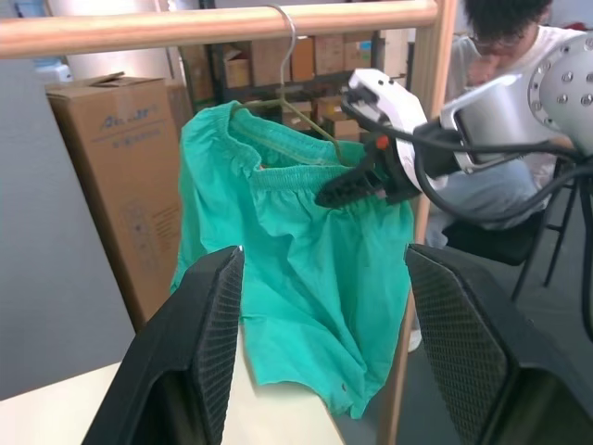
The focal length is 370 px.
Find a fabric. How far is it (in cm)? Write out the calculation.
Pixel: (326, 280)
Opposite edges: (246, 350), (328, 143)
Apparent size = √((328 − 246)² + (350 − 143)²) = 223 px
True size ≈ 21.6 cm
Distance = focal length × true size ÷ apparent size = 370 × 21.6 ÷ 223 = 35.8 cm
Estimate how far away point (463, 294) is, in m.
0.072
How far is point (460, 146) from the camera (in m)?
0.250
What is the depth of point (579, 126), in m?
0.222
